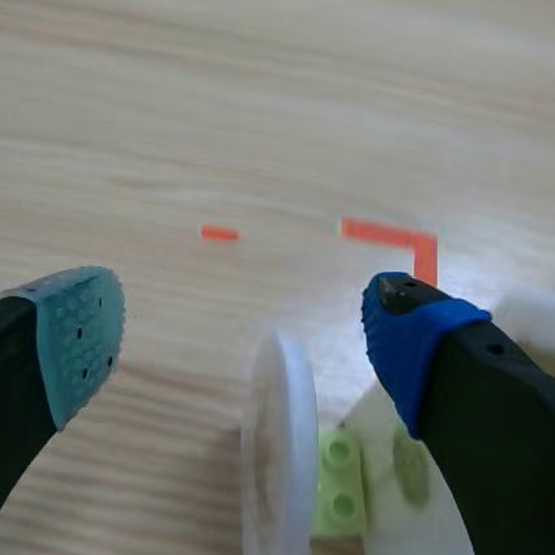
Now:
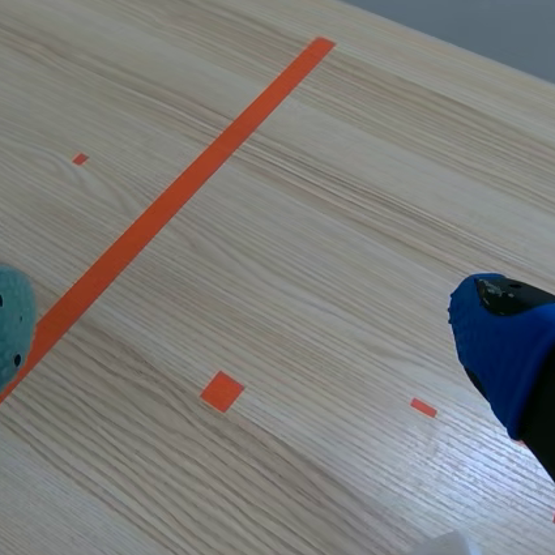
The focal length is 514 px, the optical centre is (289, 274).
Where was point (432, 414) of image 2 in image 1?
[235, 240]
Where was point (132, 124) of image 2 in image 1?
out of view
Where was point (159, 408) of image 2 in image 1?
out of view
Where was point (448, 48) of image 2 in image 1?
out of view
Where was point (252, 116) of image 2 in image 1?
out of view
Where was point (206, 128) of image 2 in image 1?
out of view
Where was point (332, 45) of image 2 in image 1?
out of view
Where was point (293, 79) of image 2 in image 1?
out of view
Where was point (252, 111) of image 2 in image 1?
out of view
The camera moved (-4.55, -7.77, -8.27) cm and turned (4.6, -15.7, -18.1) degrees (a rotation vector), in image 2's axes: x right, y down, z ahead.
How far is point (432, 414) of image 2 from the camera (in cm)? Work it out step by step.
Same point in image 1: (235, 240)
Lens distortion: small
With the camera's turn undone = (235, 240) rotated by (-4.6, 15.7, 18.1) degrees = (381, 288)
Shift in y = 288 - 414 = -126 px
Pixels from centre = 288 - 274 = 14 px
Depth = (focal length * move down - pixels from centre * move ahead) / shift = (514 * (-7.77) - 14 * (-8.27)) / (-126) = (-3993.78 - (-115.78)) / (-126) = -3878 / (-126) = 30.8 cm
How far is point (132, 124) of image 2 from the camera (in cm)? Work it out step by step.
Same point in image 1: out of view, so can't triangulate
Estimated depth ≈ 41.3 cm
